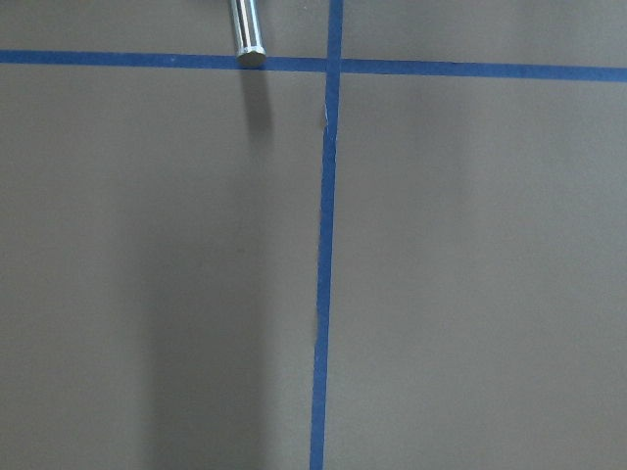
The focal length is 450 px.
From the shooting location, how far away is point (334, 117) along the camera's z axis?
1.090 feet

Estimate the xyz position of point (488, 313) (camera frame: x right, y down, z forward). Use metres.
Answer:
(0.127, 0.059, 0.331)

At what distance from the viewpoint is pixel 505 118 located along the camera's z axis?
329 mm

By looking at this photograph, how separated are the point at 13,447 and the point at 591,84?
0.51 m

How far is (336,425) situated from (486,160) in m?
0.22

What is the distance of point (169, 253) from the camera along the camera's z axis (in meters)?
0.34

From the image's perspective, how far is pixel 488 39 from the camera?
329 mm

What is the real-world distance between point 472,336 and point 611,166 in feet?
0.52

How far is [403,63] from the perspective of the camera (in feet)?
1.08

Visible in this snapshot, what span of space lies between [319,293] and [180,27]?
221 millimetres

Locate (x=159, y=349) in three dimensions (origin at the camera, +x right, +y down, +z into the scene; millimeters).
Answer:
(-116, 86, 337)

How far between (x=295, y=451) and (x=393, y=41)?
0.31 m

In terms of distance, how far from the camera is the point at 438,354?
1.089ft

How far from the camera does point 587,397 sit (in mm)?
330

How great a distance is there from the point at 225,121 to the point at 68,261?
0.518ft

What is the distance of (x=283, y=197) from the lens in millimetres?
334

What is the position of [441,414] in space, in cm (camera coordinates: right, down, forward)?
(9.3, 13.3, 33.2)

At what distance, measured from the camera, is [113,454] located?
0.34 meters
